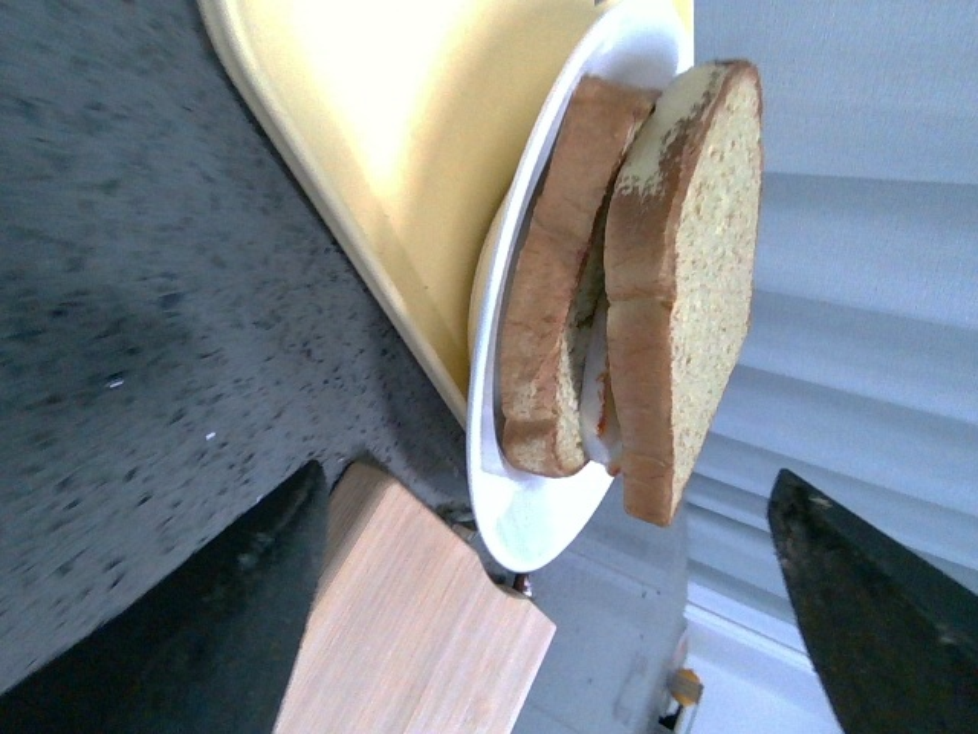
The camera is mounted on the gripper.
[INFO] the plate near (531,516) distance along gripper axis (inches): 3.3
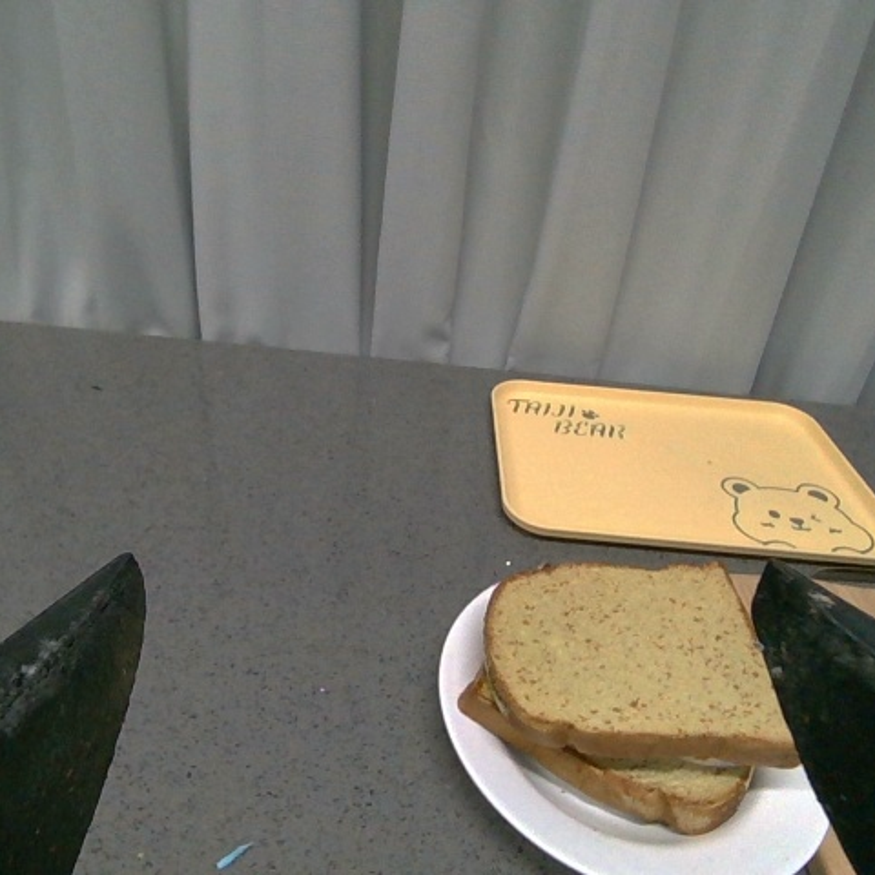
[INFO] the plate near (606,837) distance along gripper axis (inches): 4.5
